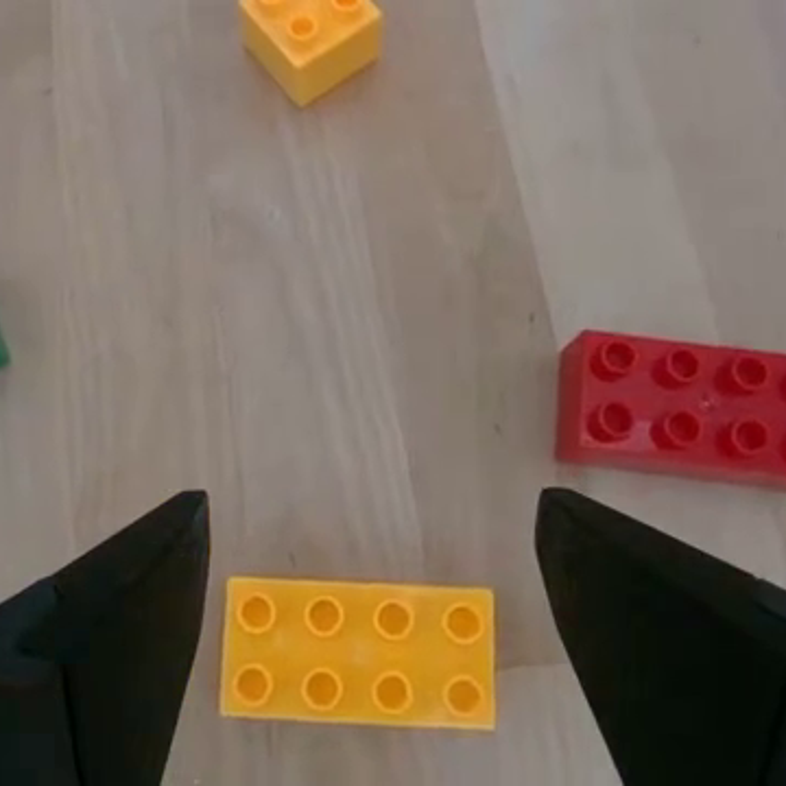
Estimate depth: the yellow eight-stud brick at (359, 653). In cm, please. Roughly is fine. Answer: about 16 cm
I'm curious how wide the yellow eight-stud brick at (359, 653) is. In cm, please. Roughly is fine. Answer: about 3 cm
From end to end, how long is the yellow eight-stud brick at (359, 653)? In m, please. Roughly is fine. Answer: about 0.06 m
